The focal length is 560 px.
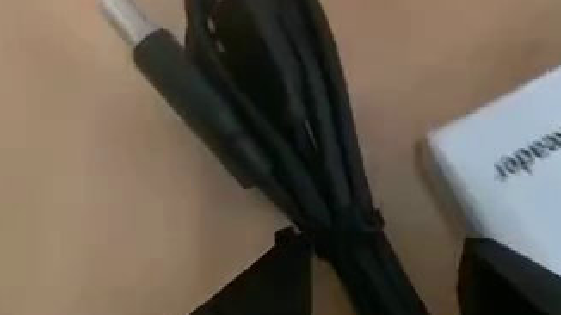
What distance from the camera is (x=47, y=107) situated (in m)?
0.127

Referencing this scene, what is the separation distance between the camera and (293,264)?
9.0cm

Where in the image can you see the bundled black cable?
(269, 88)

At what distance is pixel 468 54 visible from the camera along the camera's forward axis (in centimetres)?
11.7

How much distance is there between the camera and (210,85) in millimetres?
113

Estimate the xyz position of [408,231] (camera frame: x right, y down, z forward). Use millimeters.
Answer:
(26, 15, 110)

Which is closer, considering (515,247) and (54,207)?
(515,247)

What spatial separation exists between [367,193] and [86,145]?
61mm

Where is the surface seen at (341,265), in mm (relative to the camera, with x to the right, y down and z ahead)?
(12, 20, 104)

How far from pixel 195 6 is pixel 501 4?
6.6 centimetres

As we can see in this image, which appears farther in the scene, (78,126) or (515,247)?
(78,126)

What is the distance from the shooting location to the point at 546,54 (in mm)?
115

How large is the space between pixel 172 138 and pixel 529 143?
2.83 inches

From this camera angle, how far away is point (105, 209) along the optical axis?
0.119 meters

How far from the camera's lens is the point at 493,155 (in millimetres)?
101

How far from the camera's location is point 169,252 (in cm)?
11.6

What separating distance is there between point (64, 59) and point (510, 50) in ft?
0.321
